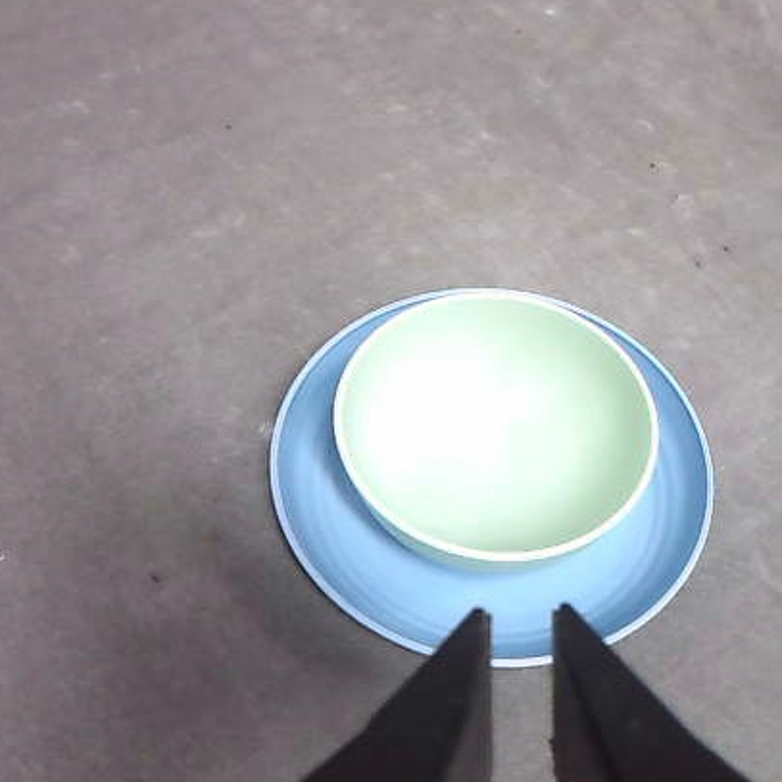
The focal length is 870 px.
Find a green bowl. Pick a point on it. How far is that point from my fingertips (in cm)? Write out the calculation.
Where the fingertips would meet: pixel (530, 633), depth ~ 12.3 cm
Green bowl: pixel (498, 423), depth ~ 43.1 cm
Forward = object depth - fingertip depth = 43.1 - 12.3 = 30.8 cm
Right of the fingertips ~ -1.3 cm
Down from the fingertips ~ -3.0 cm
Total distance = sqrt(forward**2 + right**2 + down**2) = sqrt(30.8**2 + (-1.3)**2 + (-3.0)**2) = 31.0 cm
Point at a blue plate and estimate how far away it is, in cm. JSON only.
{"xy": [621, 577], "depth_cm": 38.9}
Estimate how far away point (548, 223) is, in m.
0.525
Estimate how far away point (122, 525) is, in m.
0.384
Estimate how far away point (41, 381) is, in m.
0.420
